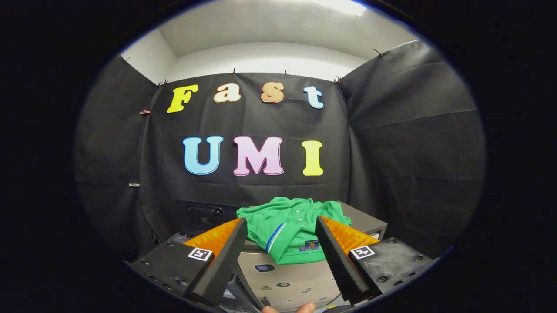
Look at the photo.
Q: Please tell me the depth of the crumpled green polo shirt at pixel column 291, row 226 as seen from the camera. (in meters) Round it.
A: 0.30 meters
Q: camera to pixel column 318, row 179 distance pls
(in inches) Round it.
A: 42 inches
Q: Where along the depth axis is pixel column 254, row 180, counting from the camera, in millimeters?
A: 991 millimeters
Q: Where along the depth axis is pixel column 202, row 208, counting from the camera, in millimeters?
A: 542 millimeters
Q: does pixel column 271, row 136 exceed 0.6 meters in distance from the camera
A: yes
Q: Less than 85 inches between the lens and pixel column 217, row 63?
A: yes
